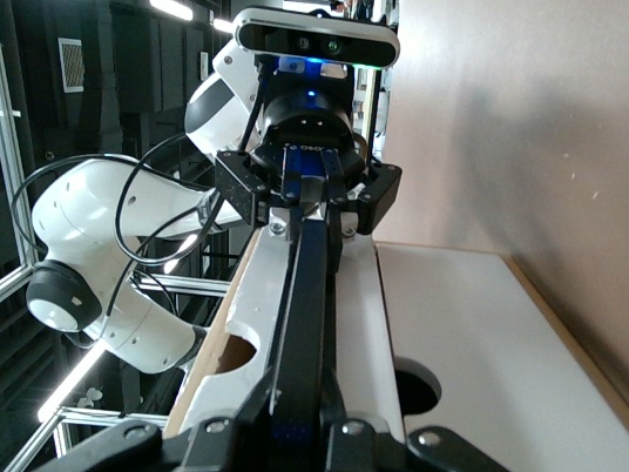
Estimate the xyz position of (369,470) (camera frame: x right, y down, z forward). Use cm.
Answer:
(1.2, 5.0, 9.7)

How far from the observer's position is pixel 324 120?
29.9cm

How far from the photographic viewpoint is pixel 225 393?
169 millimetres

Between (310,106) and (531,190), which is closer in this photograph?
(310,106)

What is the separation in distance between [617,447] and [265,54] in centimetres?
26.9

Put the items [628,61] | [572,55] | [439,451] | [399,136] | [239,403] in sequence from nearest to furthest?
[439,451] → [239,403] → [628,61] → [572,55] → [399,136]

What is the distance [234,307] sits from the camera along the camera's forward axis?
0.22 meters

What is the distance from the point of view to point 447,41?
646 millimetres

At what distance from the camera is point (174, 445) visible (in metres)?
0.11

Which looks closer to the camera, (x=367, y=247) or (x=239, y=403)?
(x=239, y=403)

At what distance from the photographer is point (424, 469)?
10.3cm

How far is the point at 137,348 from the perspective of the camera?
0.81 metres

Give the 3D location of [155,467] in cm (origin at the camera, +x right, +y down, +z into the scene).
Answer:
(-3.7, 5.4, 10.7)

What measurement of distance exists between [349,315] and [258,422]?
0.342ft

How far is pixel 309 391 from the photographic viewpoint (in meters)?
0.14

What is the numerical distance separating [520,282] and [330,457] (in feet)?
0.82

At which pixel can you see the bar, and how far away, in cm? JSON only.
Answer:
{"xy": [304, 298], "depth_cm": 18.0}
